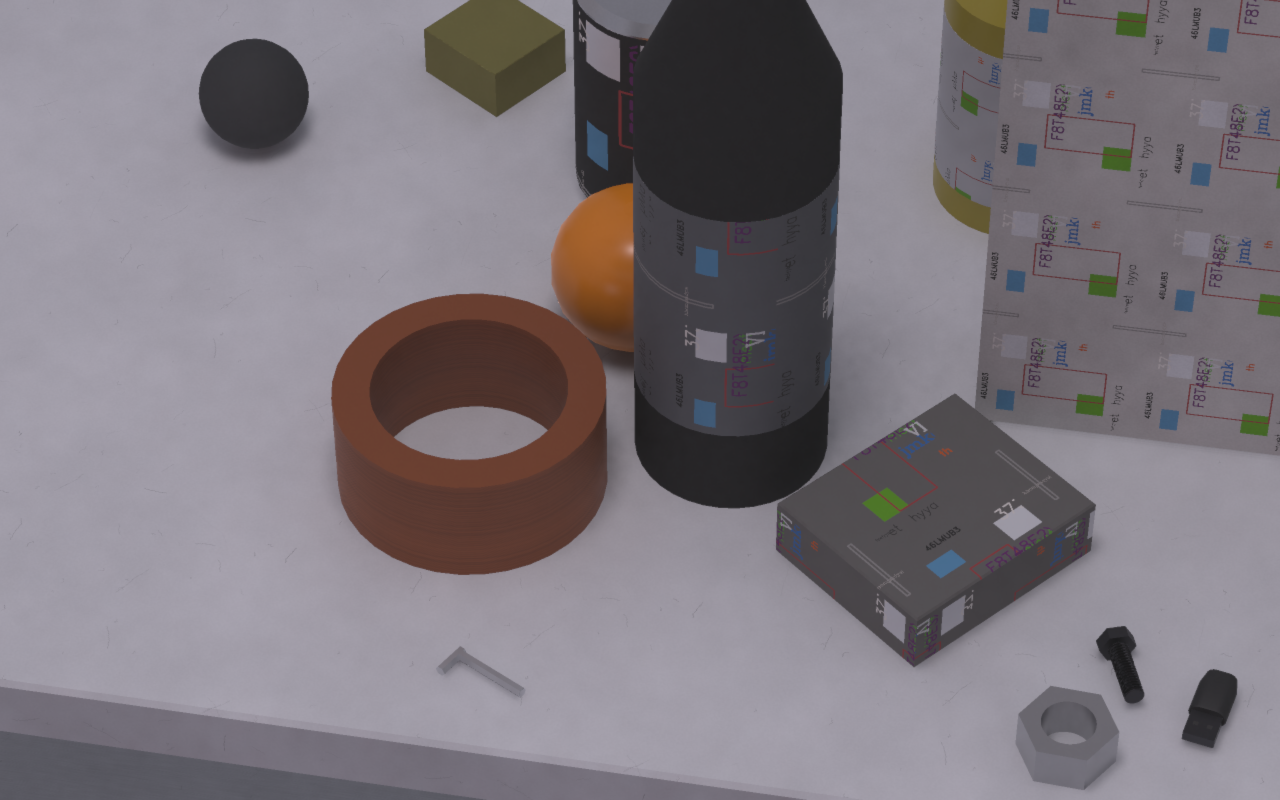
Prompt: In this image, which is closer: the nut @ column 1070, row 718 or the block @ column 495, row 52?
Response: The nut, it seems.

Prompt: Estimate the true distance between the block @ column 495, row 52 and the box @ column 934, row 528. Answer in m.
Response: I get 0.33 m.

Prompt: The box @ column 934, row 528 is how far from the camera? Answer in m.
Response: 1.51 m, roughly.

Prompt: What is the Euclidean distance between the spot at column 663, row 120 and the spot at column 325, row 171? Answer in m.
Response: About 0.30 m apart.

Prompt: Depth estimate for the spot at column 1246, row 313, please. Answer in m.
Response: It's roughly 1.52 m from the lens.

